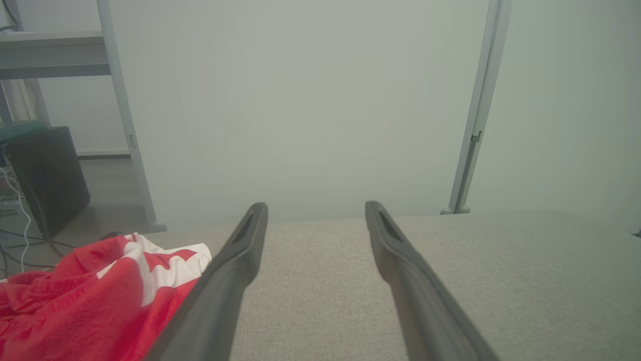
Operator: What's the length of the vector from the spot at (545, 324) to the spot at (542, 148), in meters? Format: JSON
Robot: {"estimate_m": 0.791}
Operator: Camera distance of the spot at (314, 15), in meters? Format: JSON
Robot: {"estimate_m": 0.586}
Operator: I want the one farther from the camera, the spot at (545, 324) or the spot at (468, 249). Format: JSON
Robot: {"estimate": "spot at (468, 249)"}
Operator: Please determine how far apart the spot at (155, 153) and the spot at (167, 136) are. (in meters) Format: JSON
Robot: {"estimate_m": 0.060}
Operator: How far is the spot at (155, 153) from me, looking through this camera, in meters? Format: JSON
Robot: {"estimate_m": 0.661}
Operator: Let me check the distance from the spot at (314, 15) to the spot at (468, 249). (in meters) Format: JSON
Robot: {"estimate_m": 0.609}
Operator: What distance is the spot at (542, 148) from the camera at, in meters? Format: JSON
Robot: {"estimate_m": 0.792}
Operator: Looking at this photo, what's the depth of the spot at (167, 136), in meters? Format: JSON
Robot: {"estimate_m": 0.648}
